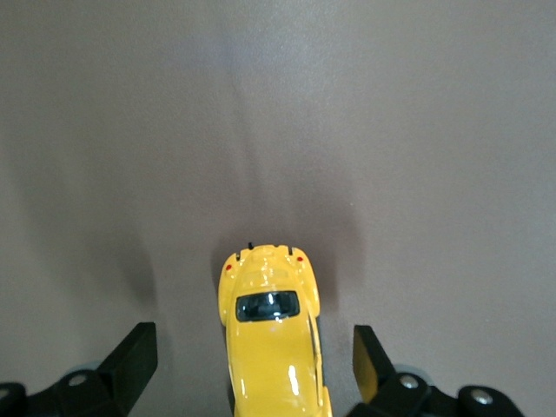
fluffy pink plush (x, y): Can't see any fluffy pink plush
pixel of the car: (274, 340)
